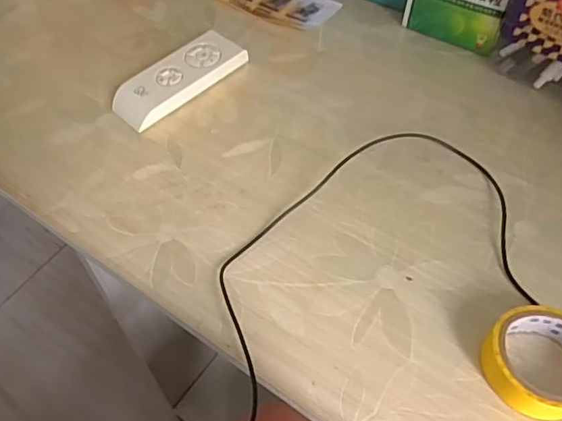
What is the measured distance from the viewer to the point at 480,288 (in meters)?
0.36

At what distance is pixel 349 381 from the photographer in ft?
1.06

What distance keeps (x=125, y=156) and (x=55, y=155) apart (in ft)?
0.20

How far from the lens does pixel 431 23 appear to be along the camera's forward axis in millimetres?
505

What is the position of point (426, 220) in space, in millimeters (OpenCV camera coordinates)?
(105, 7, 395)

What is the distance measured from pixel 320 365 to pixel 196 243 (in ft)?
0.40

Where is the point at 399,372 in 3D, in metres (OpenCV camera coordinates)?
(0.071, 0.099, 0.327)

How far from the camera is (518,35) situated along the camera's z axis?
0.45m

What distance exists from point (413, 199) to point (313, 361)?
0.491 ft

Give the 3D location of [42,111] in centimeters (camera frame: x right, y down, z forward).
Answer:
(-21.5, -8.9, 45.0)

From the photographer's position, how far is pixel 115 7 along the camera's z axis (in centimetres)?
55.2

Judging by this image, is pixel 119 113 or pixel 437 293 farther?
pixel 119 113

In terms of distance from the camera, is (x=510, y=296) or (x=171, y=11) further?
(x=171, y=11)

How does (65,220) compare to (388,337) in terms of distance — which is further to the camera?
(65,220)

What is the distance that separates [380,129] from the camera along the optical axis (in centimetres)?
44.6

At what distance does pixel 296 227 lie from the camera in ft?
1.27

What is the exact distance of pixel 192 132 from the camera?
1.444ft

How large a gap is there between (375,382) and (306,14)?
0.37m

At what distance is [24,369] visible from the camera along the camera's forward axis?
1.01 m

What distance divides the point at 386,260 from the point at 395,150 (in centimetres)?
10.1

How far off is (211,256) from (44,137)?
7.62 inches

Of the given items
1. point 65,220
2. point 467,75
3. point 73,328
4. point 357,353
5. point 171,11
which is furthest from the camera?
point 73,328

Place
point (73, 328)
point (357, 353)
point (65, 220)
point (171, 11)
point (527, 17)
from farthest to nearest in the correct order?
1. point (73, 328)
2. point (171, 11)
3. point (527, 17)
4. point (65, 220)
5. point (357, 353)
